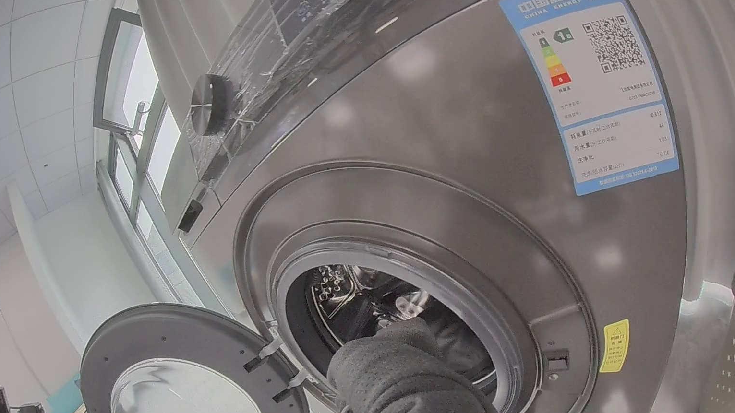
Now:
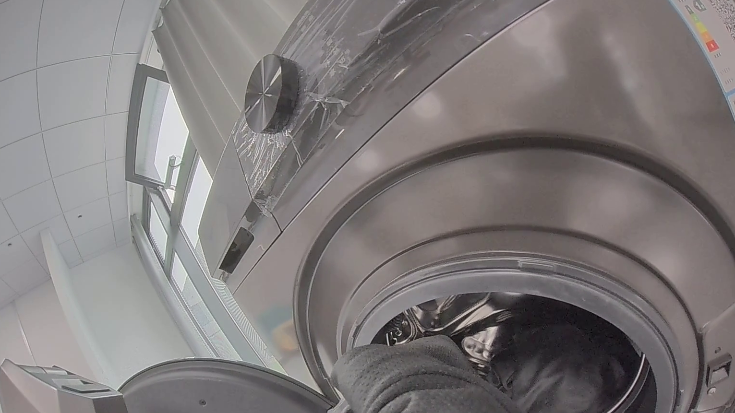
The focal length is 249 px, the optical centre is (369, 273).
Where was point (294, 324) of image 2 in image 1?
[235, 276]
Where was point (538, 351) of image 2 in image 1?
[442, 315]
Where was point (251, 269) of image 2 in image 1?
[202, 231]
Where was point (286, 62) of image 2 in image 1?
[219, 79]
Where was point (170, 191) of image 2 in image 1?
[137, 136]
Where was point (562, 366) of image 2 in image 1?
[457, 331]
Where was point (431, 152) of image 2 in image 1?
[310, 165]
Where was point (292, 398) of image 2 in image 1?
[235, 337]
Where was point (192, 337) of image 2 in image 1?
[156, 285]
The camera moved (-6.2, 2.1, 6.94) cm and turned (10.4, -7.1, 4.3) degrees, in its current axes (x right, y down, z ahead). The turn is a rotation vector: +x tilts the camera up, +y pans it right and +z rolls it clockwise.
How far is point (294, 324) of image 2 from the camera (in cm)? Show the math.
Match in image 1: (235, 276)
Lens distortion: too large to triangulate
Depth by eye: about 29.0 cm
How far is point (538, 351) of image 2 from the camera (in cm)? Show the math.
Match in image 1: (442, 315)
Lens distortion: too large to triangulate
Depth by eye: about 31.2 cm
